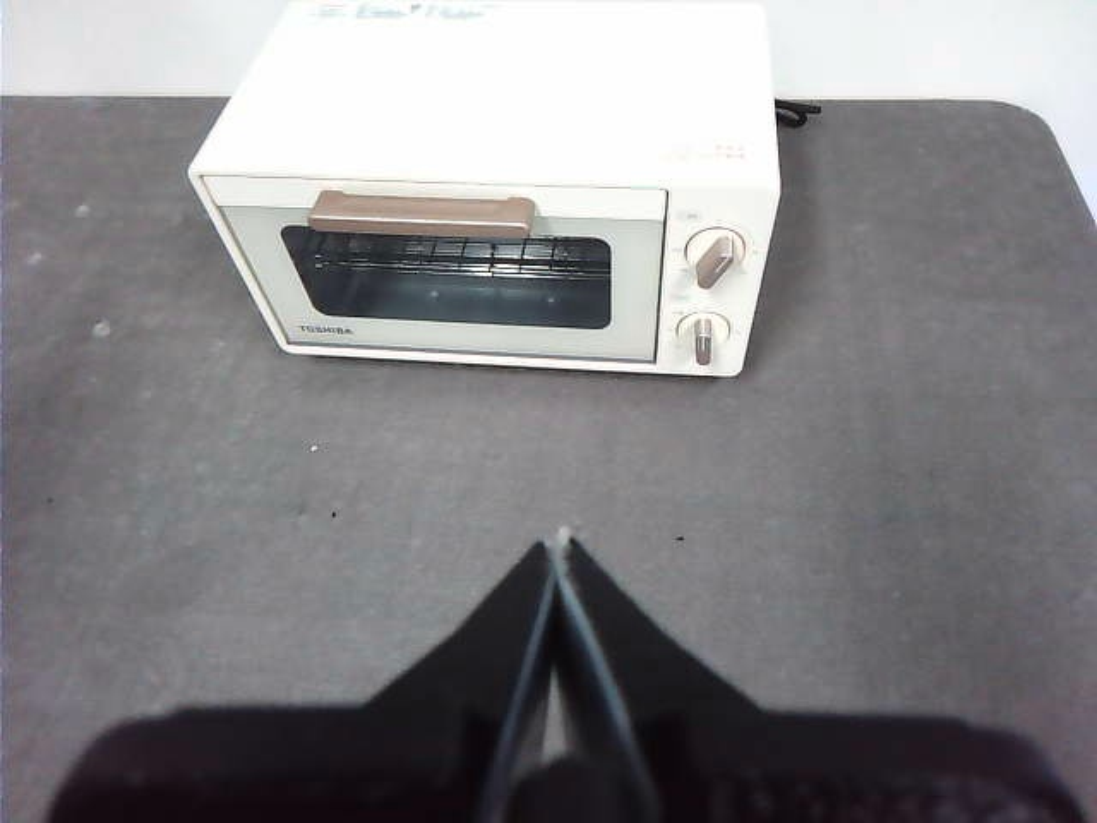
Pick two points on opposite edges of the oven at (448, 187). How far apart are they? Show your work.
True span ≈ 35.4 cm
Edges: (194, 187), (779, 187)
Apparent span = 779 - 194 = 585 px
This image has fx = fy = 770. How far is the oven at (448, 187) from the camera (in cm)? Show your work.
Depth = focal length · true span / apparent span = 770 · 35.4 / 585 = 46.6 cm
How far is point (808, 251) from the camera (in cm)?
70.2
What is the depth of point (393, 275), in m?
0.563
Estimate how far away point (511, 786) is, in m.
0.086
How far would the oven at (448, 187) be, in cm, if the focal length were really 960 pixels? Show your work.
Depth = focal length · true span / apparent span = 960 · 35.4 / 585 = 58.1 cm
